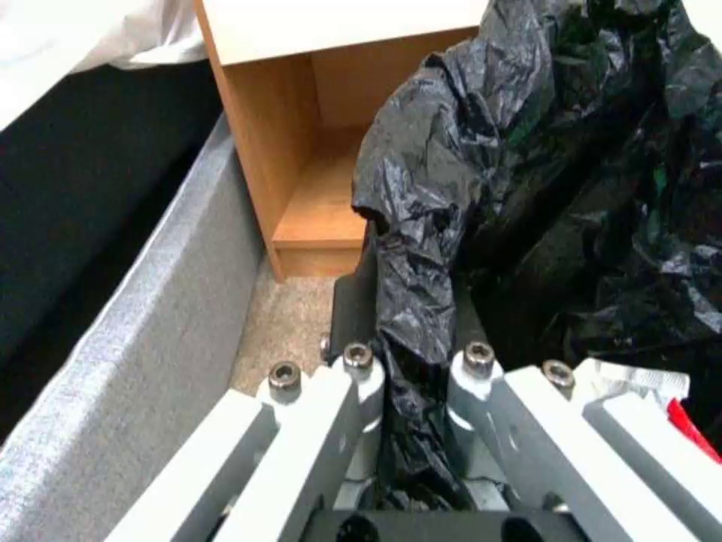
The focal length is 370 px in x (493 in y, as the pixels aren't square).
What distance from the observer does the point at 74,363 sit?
317mm

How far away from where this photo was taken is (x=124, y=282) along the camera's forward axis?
0.373 metres

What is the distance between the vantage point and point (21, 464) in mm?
269

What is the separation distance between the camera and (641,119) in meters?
0.172

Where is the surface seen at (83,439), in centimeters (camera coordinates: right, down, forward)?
(-22.5, 10.2, 29.5)

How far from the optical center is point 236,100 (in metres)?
0.476

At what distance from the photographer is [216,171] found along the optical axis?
502mm

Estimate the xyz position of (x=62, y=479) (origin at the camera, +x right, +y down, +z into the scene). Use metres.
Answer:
(-0.229, 0.120, 0.280)

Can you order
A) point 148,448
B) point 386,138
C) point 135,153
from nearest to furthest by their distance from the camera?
1. point 386,138
2. point 148,448
3. point 135,153

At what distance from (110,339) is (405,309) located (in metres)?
0.338

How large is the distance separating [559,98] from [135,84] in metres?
0.445

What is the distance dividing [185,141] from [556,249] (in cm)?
47.3

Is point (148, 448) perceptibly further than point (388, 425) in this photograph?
Yes

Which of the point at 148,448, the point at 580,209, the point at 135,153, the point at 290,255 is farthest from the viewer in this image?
the point at 290,255

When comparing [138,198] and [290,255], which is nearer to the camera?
[138,198]

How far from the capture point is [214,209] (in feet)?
1.577

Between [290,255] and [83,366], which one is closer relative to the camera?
[83,366]

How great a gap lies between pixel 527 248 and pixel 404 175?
11.5cm

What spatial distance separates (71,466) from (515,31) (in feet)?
1.215

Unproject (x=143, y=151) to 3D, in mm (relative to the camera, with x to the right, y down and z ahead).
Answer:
(-251, -104, 423)

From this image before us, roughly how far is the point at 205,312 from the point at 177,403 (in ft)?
0.294

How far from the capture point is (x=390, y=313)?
0.336 ft

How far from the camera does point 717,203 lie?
171 mm
